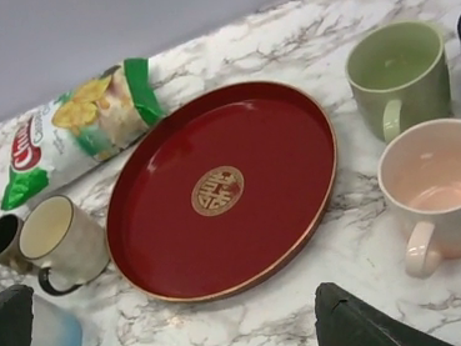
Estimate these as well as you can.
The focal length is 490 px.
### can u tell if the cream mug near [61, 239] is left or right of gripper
left

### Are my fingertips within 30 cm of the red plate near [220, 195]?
no

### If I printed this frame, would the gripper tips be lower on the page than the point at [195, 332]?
no

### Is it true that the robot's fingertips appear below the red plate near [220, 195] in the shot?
yes

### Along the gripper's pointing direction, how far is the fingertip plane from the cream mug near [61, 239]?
28.0 cm

